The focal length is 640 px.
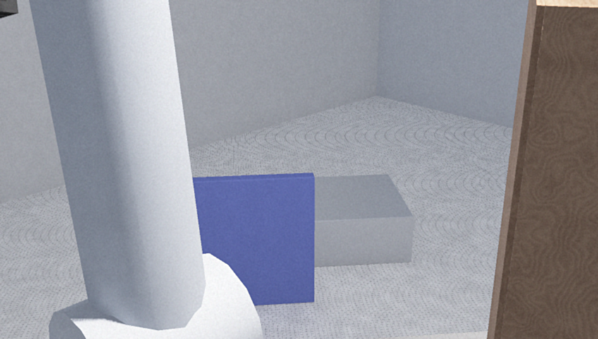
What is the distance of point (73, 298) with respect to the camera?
240.4cm

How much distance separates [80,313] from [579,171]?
1.039 ft

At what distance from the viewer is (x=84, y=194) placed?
395 millimetres

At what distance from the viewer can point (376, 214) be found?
101.67 inches

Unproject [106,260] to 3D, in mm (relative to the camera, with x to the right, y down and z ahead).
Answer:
(-123, 58, 406)

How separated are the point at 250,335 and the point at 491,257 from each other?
2384mm

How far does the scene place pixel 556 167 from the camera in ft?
0.99

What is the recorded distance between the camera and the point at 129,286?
409mm

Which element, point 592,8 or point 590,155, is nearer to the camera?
point 592,8

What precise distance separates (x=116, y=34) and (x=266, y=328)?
1.96m

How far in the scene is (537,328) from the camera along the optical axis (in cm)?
33.6

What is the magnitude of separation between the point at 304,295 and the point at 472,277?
691mm

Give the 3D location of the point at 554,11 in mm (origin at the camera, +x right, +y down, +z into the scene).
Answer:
(112, -69, 279)

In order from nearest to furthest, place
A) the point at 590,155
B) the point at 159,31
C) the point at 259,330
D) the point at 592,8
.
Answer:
the point at 592,8 < the point at 590,155 < the point at 159,31 < the point at 259,330

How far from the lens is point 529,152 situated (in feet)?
1.00

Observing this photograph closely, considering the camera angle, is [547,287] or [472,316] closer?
[547,287]

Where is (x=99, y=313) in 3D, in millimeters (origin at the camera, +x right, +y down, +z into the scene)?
(-132, 95, 422)

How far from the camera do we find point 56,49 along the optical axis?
0.37m

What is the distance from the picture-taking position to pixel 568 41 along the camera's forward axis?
0.924 feet

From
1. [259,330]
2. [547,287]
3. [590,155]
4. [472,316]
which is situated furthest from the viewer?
[472,316]

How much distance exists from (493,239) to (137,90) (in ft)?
8.69

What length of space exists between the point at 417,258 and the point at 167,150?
7.793ft

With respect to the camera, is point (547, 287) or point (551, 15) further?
point (547, 287)
